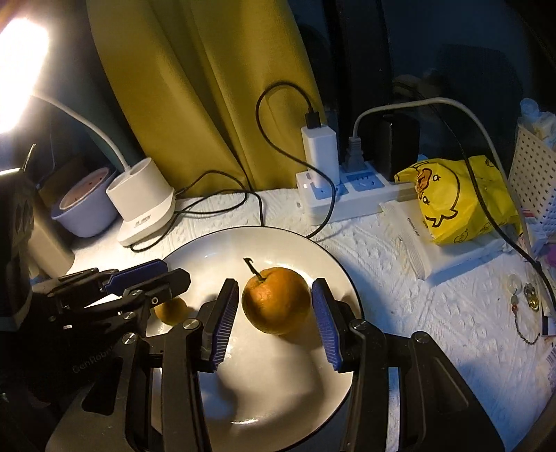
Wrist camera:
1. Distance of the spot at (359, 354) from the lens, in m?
About 0.064 m
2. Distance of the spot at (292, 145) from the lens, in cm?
About 22.6 cm
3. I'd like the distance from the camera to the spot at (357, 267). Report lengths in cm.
About 16.6 cm
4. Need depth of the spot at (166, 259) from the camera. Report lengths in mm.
About 175 mm
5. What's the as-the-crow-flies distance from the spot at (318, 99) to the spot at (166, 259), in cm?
About 21.2 cm
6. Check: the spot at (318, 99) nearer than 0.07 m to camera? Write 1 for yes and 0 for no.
0
